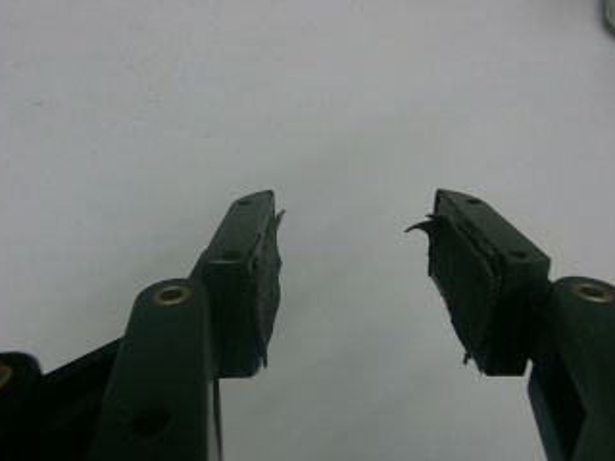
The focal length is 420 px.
Question: If I'm looking through this camera, how far away is the spot at (366,275), in cm?
Answer: 18.0 centimeters

Question: how far between the spot at (366,275) and the spot at (481,242)
Measure in cm.
Answer: 9.8 centimeters

Question: What is the depth value of the spot at (469,114), in cm?
Answer: 22.0 centimeters

Question: what is distance of the spot at (254,166) to the camera
Measure in cm.
Answer: 19.5 centimeters

Question: Between the spot at (256,48) and the spot at (481,242), what's closest to the camera?
Answer: the spot at (481,242)

Question: What's the camera's distance to the spot at (565,116), in cm?
Answer: 22.6 centimeters

Question: Is it more than 14 centimeters from the camera to the spot at (145,375)?
Answer: no

